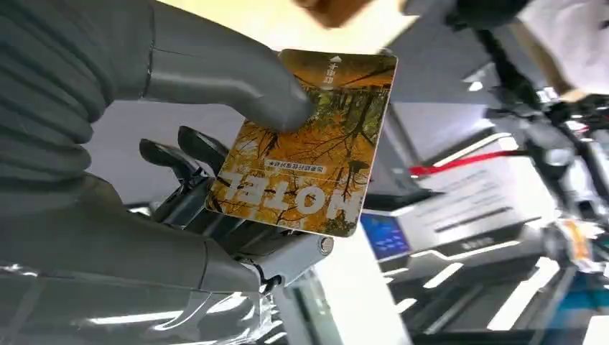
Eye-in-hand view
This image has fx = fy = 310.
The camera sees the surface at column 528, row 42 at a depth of 2.035 meters.
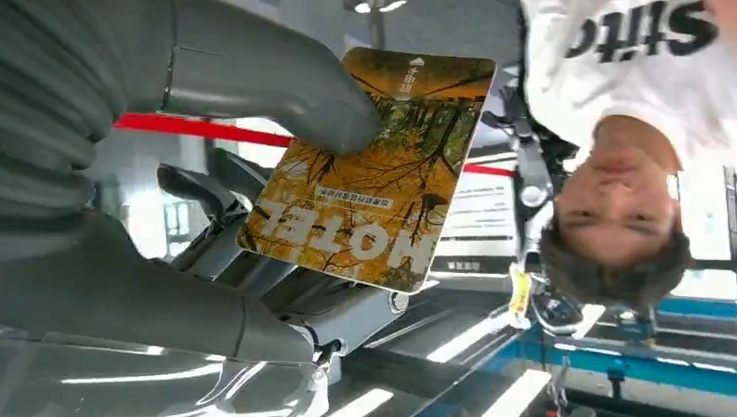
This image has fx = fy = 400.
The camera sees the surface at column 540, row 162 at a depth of 1.609 meters.
